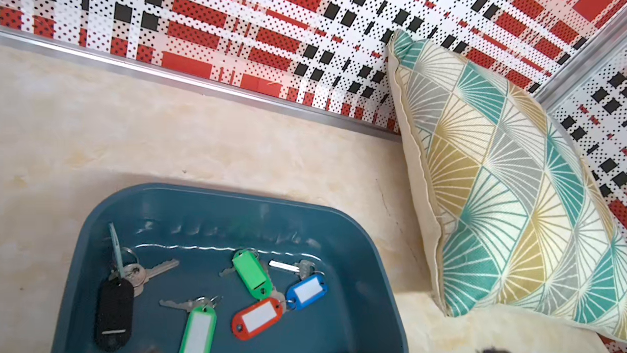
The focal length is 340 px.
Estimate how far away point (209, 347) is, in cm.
27.0
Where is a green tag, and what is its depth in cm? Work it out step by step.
Position in the image: (247, 264)
Edges: (239, 251), (267, 297)
Apparent size = √((267 − 239)² + (297 − 251)²) = 54 px
Real size ≈ 4.9 cm
Depth = focal length × real size / apparent size = 340 × 4.9 / 54 = 30.9 cm
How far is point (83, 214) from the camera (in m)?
0.292
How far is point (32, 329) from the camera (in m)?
0.230
